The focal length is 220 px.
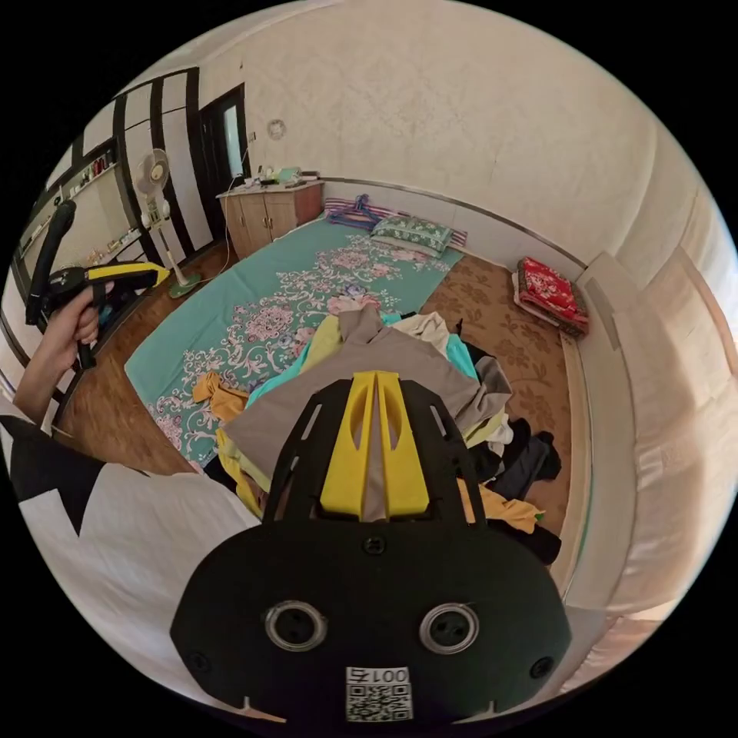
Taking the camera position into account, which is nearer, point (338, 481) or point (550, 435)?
point (338, 481)

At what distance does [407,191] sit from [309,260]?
0.987 metres

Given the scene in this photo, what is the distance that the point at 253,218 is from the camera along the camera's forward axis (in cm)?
155.5

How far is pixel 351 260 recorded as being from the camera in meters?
1.180

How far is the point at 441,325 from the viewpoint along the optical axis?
0.846 m

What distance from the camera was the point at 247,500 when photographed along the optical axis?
46.4 centimetres

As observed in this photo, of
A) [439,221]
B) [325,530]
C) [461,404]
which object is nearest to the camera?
[325,530]

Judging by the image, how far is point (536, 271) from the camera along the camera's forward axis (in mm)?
1109

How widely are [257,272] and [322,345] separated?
0.801 meters

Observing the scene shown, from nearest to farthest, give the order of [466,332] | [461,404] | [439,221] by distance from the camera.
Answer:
[461,404] < [466,332] < [439,221]

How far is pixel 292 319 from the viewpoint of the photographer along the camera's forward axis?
2.849 ft

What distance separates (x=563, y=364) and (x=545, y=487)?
72.6 cm

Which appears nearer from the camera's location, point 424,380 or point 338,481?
point 338,481

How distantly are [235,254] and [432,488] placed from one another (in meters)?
3.236

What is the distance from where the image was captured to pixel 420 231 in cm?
124.3

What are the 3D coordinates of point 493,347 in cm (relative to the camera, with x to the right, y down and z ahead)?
(55.9, -13.6, 89.8)

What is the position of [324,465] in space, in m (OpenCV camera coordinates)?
(-0.016, 0.030, 0.070)

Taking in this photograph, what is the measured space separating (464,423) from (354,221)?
5.730 feet

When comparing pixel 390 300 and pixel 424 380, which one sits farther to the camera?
pixel 390 300

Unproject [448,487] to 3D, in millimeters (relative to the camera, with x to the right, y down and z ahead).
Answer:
(25, 36, 63)

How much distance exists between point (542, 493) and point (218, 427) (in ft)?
3.642

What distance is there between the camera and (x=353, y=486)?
64mm

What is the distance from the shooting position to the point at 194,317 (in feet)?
2.761
